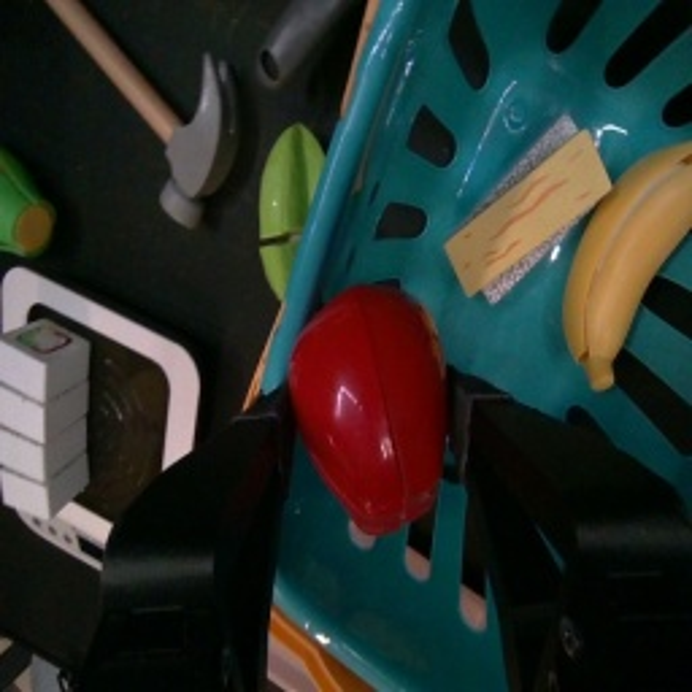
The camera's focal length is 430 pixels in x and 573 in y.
Where along the depth axis is pixel (x=193, y=74), counting from the camera? In mm, please. 258 mm
Pixel (x=263, y=109) and pixel (x=217, y=555): which of them is farther from the lens? Pixel (x=263, y=109)
Depth estimate for pixel (x=339, y=58), please. In mm, please. 237 mm
